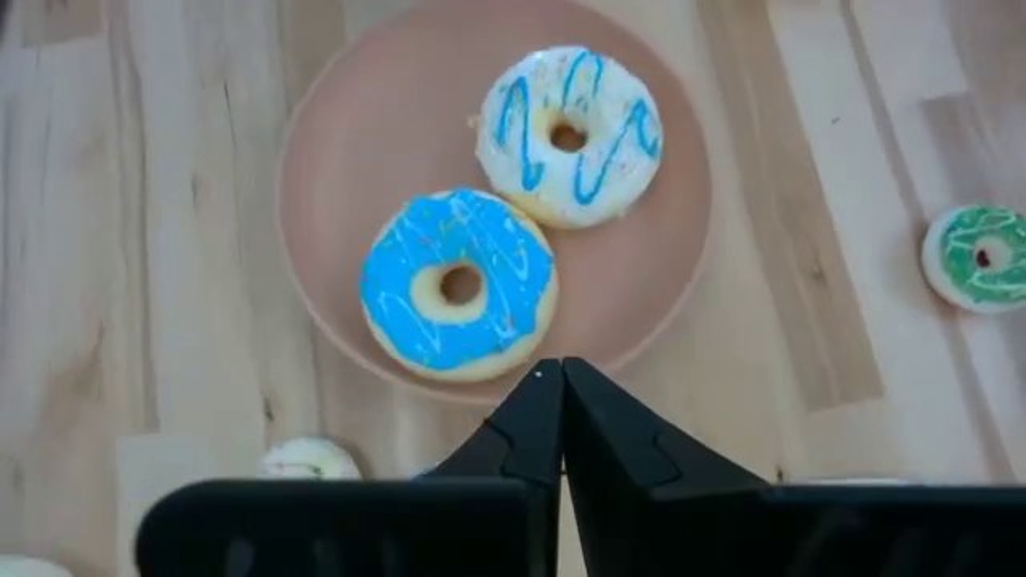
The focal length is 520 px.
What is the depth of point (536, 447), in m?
0.067
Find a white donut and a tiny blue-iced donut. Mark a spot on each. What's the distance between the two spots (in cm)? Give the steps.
White donut: pixel (568, 88), depth ≈ 21.8 cm
Tiny blue-iced donut: pixel (457, 282), depth ≈ 21.4 cm
Offset across the image ≈ 9.4 cm
Depth offset = 21.8 − 21.4 = 0.4 cm
Total distance = √(offset across the image² + depth offset²) = √(9.4² + 0.4²) = 9.4 cm
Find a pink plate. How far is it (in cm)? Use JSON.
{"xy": [379, 146], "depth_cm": 24.7}
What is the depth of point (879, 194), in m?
0.244
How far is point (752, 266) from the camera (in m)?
0.240
